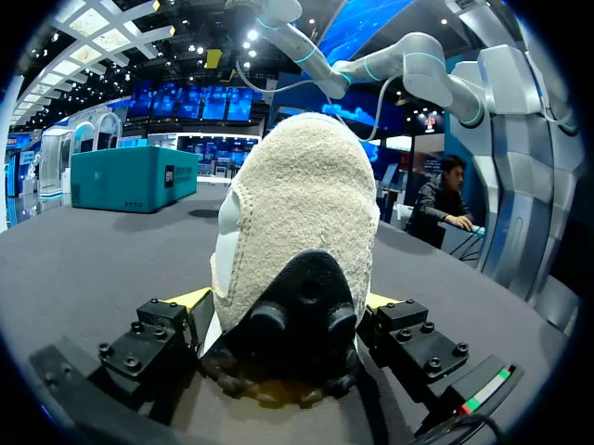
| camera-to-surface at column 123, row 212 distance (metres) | 0.311 |
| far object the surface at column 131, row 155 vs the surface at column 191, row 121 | surface at column 191, row 121 |
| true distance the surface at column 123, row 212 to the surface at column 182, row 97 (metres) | 6.112 |
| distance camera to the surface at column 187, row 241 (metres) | 0.240 |
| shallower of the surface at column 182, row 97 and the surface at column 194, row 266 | surface at column 194, row 266 |
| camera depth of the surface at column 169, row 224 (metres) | 0.293 |
